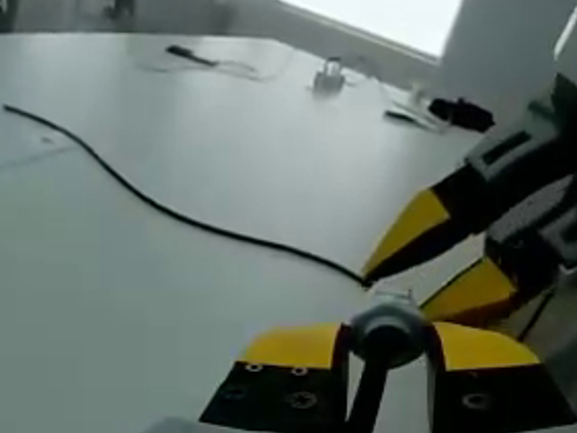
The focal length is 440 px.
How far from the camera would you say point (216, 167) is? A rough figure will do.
2 ft.
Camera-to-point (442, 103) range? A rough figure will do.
5 ft.
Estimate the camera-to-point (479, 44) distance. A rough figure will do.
7 ft.
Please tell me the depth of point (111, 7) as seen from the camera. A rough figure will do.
9 ft.
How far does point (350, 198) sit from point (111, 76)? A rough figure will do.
2 ft.
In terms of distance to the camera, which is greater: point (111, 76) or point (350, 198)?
Point (111, 76).
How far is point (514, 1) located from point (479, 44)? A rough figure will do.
1 ft.
